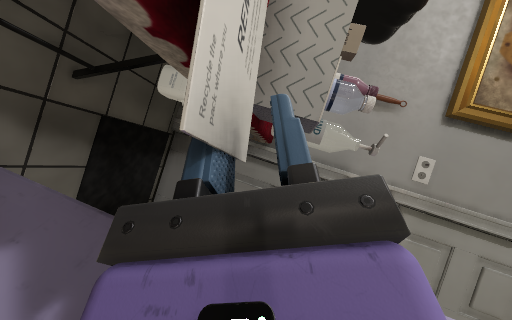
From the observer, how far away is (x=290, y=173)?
0.08m

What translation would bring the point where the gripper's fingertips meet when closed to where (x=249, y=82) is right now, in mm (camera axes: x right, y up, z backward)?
(-1, 32, -14)

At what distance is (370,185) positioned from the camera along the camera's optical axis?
2.47 inches

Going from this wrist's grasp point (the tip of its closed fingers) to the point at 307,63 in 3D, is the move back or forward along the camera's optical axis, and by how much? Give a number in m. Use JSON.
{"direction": "forward", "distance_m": 0.069}

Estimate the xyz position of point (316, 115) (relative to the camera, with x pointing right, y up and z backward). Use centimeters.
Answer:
(5.9, 4.4, -19.8)

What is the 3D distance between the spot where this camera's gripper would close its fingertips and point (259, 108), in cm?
10.2

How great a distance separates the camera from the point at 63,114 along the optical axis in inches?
25.79

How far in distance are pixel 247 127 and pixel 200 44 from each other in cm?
8.7

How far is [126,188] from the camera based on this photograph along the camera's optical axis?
3.320ft

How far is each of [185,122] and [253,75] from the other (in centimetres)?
10.6

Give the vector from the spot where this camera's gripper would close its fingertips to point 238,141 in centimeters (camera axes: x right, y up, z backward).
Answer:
(-0.8, -1.1, -0.1)

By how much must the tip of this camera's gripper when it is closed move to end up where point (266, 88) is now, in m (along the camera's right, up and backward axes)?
(0.014, 0.050, -0.078)

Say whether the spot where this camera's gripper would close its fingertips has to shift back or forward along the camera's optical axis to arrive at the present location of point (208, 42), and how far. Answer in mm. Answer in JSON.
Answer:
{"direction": "back", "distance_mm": 57}

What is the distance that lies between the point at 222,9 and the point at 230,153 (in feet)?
0.22

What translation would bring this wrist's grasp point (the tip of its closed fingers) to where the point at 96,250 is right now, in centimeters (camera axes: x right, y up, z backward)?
(-12.7, -9.7, -3.5)

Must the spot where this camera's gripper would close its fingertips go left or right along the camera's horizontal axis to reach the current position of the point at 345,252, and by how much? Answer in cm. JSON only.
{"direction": "right", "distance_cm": 2.7}

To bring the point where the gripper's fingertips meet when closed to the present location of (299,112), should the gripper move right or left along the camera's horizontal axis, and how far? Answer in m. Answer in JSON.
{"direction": "right", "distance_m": 0.047}

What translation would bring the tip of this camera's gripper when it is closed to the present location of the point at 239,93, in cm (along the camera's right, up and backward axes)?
(-0.7, 1.7, 0.9)

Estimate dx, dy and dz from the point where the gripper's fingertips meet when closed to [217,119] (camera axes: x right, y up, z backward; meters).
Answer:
(-0.014, -0.005, 0.040)

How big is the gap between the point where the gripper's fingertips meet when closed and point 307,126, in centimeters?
13.6
